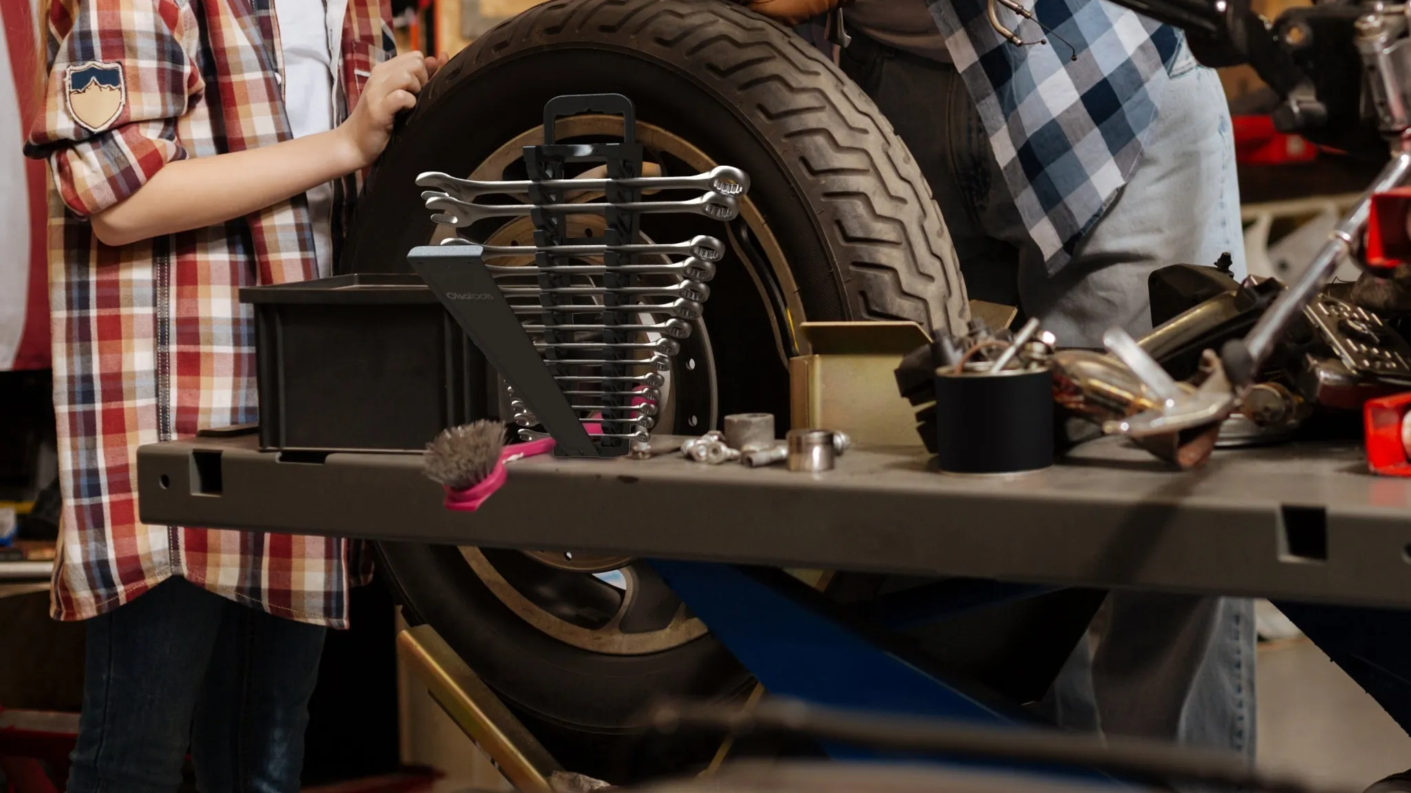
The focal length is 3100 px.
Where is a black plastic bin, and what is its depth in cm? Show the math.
Position in the image: (363, 366)
Opposite edges: (256, 352), (497, 386)
Size in pixels = √((497 − 256)² + (386 − 352)²) = 243 px
Physical size ≈ 20.9 cm
Distance = focal length × physical size ÷ size in pixels = 3100 × 20.9 ÷ 243 = 266.6 cm
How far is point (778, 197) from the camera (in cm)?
270.3
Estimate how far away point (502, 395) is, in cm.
267.1
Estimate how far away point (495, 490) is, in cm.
249.9
